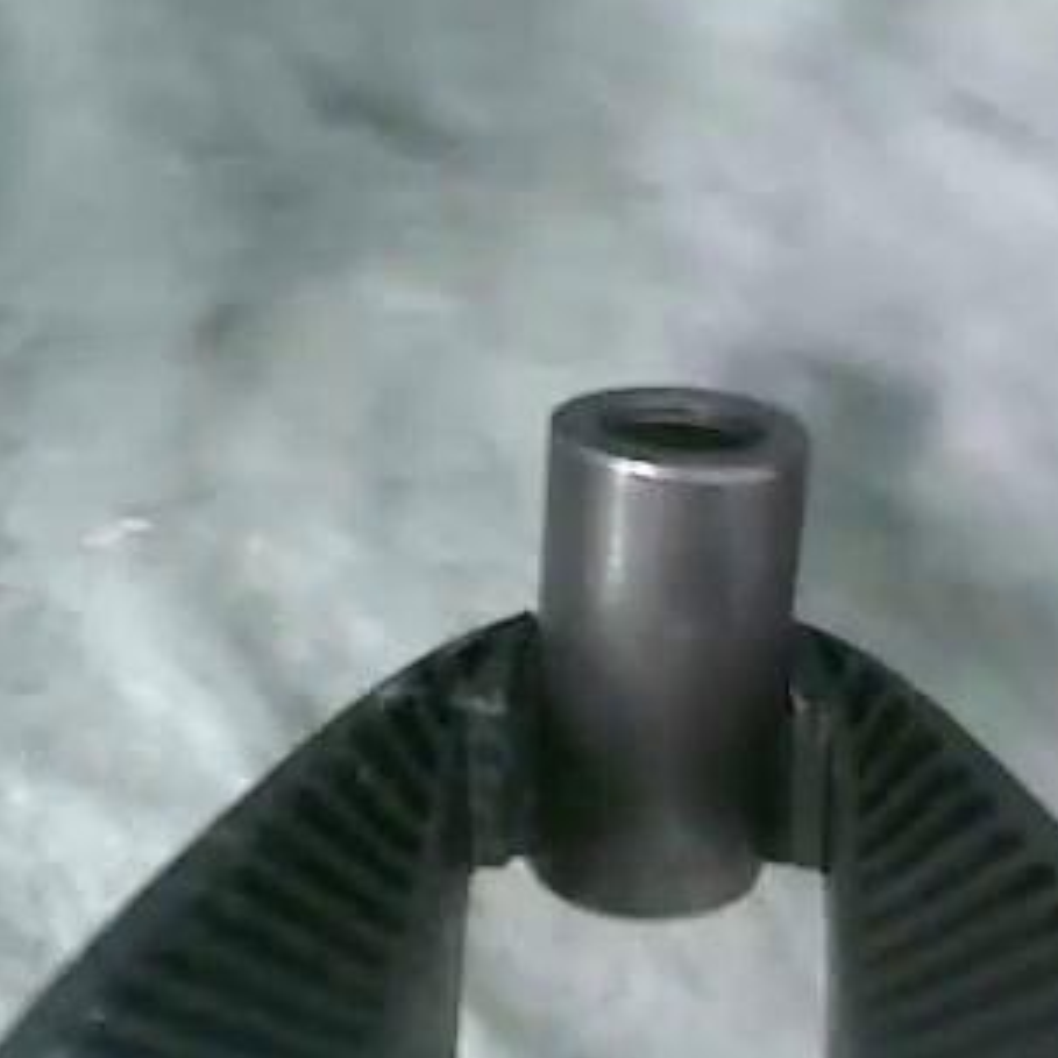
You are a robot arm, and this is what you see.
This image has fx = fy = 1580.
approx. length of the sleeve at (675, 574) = 4 cm
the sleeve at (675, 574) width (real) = 2 cm
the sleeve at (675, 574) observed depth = 11 cm
